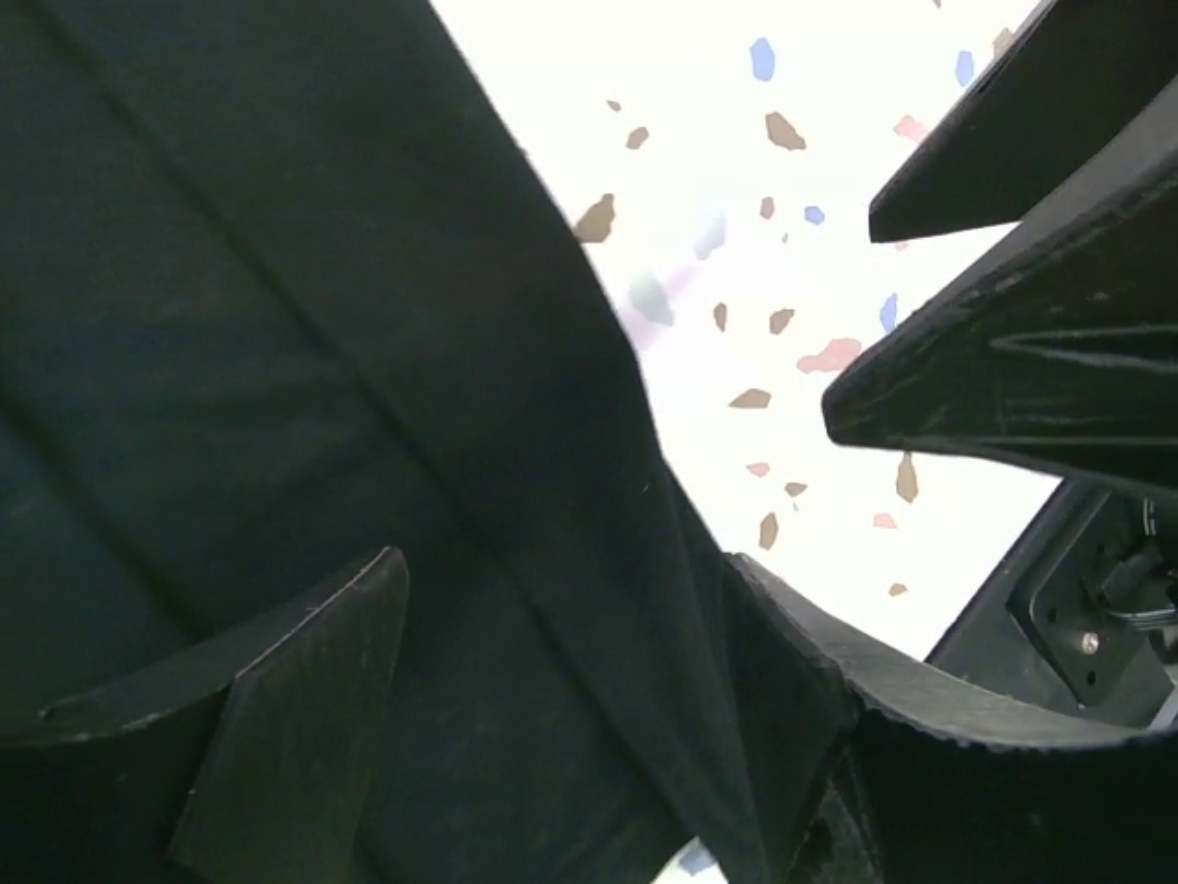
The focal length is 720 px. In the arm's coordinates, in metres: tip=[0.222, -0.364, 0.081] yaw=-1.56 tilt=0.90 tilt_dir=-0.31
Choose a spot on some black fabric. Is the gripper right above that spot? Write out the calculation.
Black fabric: at (308, 330)
Spot straight below the gripper: (484, 529)
Gap right in the picture ≈ -0.048 m
Gap up in the picture ≈ 0.056 m
Picture right, in the arm's axes = (cos(yaw), sin(yaw)) = (cos(-1.56), sin(-1.56)) = (0.011, -1.000)
Picture up, in the arm's axes = (-sin(yaw), cos(yaw)) = (1.000, 0.011)
Move = gap right * picture right + gap up * picture up = -0.048 * (0.011, -1.000) + 0.056 * (1.000, 0.011) = (0.055, 0.049) m
New position = tip + move = (0.222, -0.364) + (0.055, 0.049) = (0.277, -0.315) m
Distance to move = sqrt(0.055^2 + 0.049^2) = 0.074 m
Lined up (within 0.02 m)? 0.074 >= 0.02, so no
